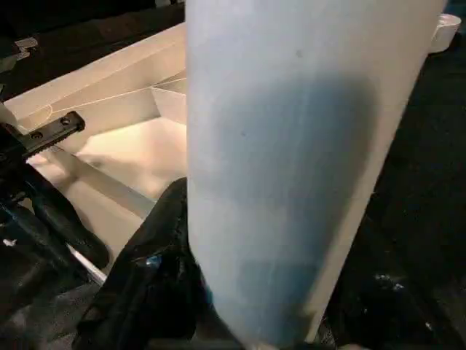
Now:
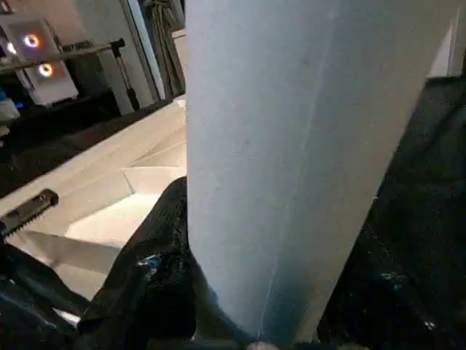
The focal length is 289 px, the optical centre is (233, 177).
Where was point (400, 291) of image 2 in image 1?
on the gripper
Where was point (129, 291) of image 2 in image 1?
on the gripper
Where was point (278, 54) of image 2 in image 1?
out of view
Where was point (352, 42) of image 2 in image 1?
out of view
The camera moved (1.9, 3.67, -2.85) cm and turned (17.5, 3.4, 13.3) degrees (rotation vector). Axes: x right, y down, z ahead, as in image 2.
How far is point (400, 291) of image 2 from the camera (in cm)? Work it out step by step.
In image 1: it moves with the camera, so can't triangulate
Depth by eye ≈ 5.9 cm
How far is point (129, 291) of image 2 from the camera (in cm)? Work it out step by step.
In image 1: it moves with the camera, so can't triangulate
Depth by eye ≈ 5.8 cm
